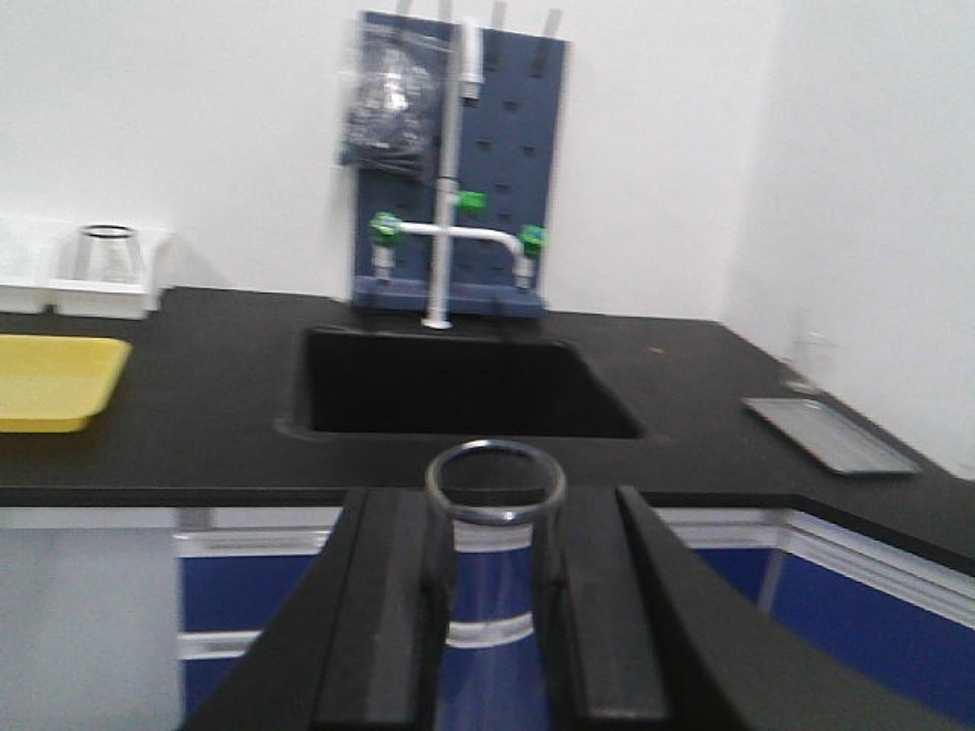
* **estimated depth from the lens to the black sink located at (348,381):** 139 centimetres
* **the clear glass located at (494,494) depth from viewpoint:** 11 centimetres
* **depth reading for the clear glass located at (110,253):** 132 centimetres
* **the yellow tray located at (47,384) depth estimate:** 101 centimetres
